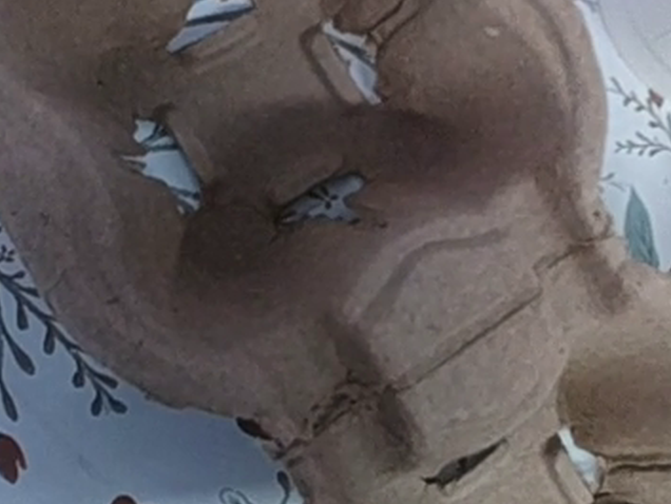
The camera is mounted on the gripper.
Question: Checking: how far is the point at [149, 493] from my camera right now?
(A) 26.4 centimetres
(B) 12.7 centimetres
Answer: B

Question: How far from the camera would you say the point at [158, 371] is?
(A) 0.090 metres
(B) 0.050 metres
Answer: A

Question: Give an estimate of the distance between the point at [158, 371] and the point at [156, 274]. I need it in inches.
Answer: 0.8 inches

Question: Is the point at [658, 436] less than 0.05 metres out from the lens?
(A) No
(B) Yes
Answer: A

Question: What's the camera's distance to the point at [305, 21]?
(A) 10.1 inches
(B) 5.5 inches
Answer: B

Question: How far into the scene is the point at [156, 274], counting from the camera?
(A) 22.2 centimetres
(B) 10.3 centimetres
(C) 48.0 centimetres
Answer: B

